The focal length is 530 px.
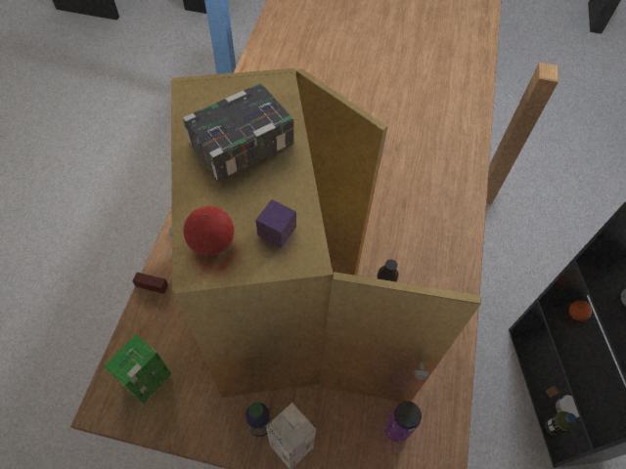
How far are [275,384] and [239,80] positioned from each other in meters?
0.692

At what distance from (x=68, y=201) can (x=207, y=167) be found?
180.2cm

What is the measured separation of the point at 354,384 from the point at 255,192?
22.57 inches

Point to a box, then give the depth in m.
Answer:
(240, 131), 0.862 m

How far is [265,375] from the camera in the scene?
3.853ft

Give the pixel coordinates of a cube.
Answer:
[276,223]

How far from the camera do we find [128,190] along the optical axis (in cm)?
247.4

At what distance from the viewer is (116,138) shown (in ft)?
8.664

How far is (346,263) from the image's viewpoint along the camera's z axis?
4.693 feet

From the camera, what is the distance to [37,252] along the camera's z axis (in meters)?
2.286

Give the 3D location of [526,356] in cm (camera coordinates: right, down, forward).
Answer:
(84.5, 48.2, 208.2)

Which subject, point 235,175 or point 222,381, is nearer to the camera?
point 235,175

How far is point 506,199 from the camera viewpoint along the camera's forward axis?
2.499m

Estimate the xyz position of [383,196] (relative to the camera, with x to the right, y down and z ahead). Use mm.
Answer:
(215, -114, 1597)

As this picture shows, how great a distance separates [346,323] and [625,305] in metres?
1.059

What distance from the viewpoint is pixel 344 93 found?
1.827 meters

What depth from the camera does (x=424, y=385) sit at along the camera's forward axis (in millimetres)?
1297

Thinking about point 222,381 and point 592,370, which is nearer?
point 222,381
